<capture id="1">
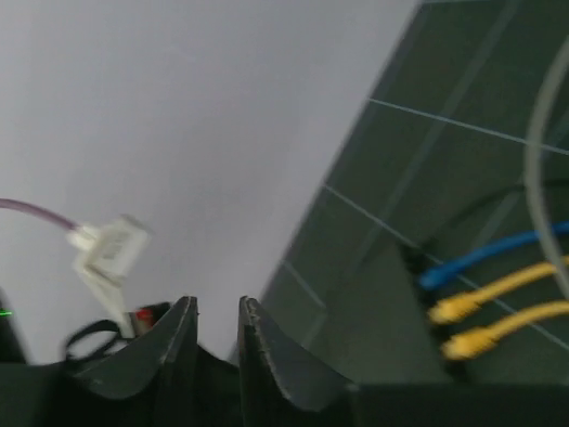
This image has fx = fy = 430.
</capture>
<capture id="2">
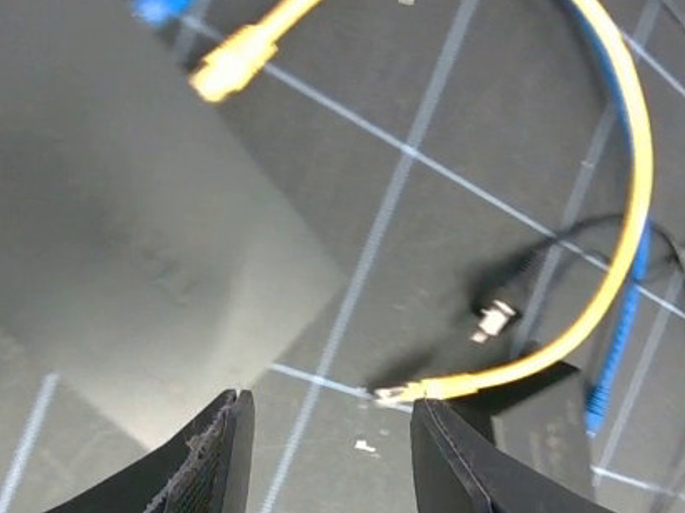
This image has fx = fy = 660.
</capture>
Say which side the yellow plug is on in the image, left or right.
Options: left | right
left
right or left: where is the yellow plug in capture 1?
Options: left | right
right
